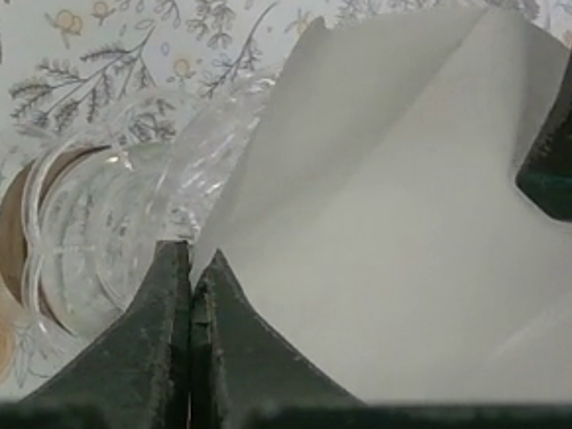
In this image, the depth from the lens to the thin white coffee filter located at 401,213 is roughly 16.8 cm.
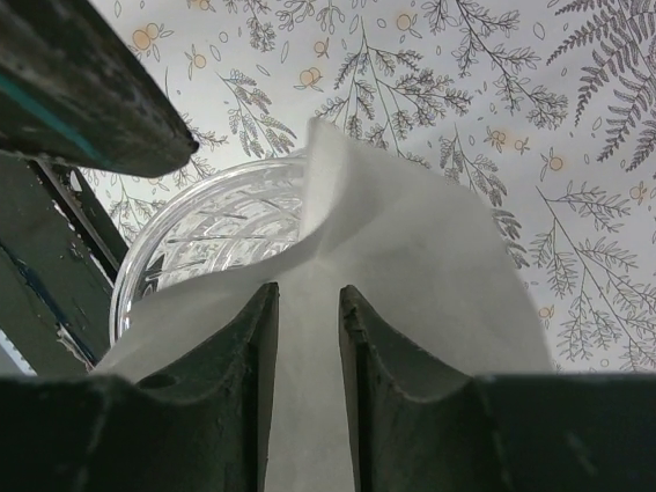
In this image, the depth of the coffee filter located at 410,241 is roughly 31.5 cm.
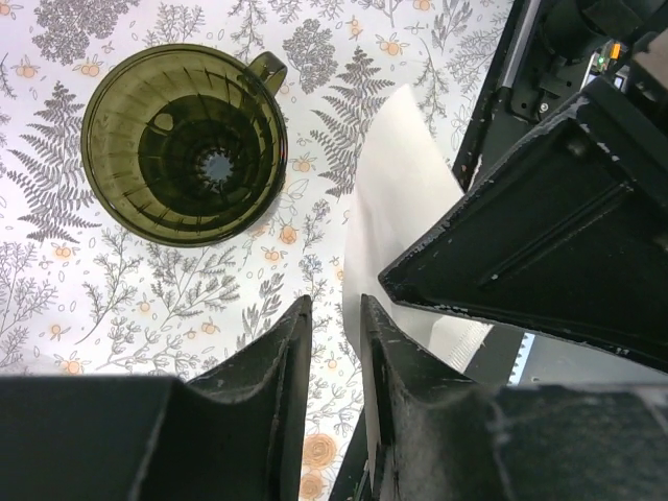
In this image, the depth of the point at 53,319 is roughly 40.6 cm.
